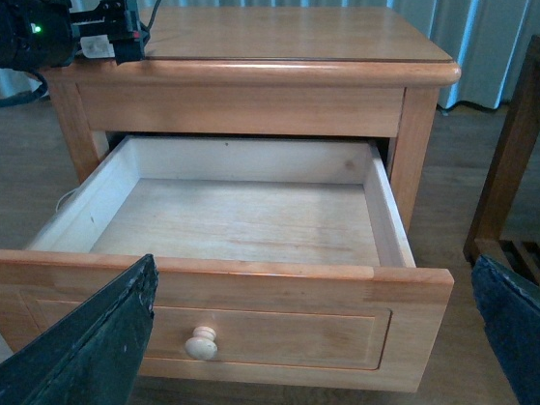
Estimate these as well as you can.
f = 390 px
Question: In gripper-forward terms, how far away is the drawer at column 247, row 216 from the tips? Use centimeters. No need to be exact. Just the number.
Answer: 32

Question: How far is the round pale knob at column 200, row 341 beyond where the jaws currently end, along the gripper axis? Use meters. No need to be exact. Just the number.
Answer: 0.12

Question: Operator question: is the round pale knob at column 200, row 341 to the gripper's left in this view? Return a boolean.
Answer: true

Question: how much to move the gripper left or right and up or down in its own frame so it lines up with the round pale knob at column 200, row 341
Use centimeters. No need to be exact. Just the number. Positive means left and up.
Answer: (7, -19)

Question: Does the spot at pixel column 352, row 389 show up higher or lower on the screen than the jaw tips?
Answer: lower

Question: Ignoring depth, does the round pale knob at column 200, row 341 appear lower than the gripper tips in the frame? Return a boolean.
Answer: true

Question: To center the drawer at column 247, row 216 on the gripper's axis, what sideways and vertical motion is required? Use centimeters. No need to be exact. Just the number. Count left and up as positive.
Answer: (5, -22)

